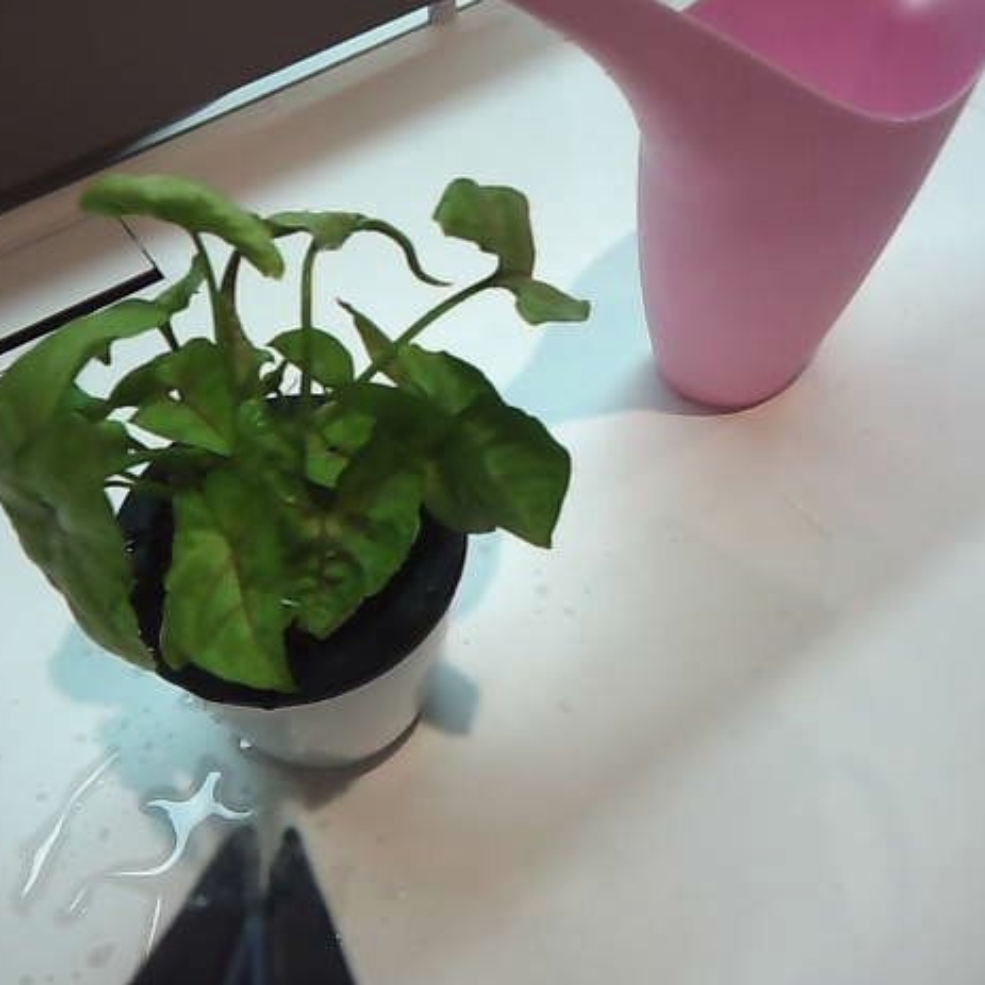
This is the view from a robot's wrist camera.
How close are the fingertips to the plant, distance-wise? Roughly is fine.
18 cm, roughly.

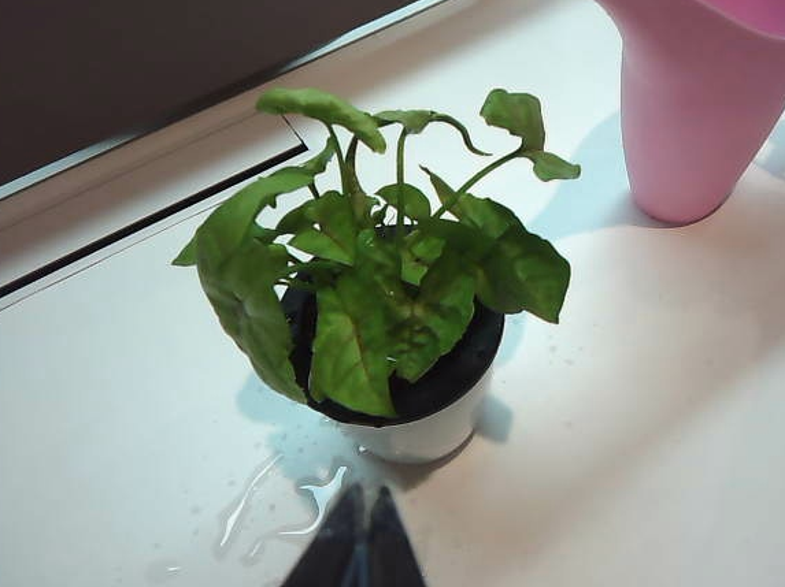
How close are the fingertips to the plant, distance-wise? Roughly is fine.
18 cm, roughly.

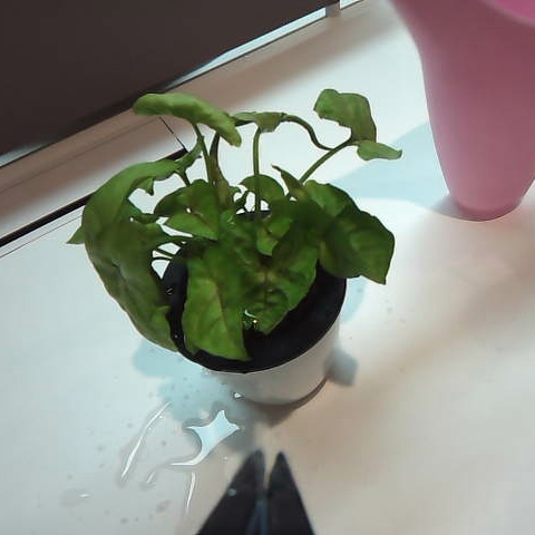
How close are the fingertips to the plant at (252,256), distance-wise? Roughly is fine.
18 cm, roughly.

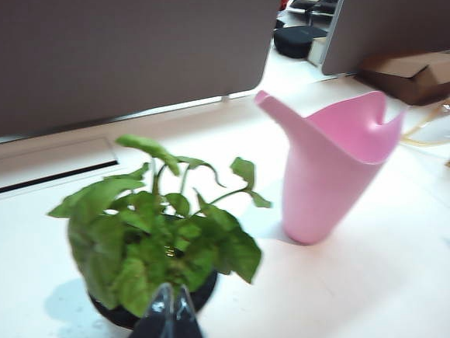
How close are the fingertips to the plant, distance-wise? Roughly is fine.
20 cm, roughly.

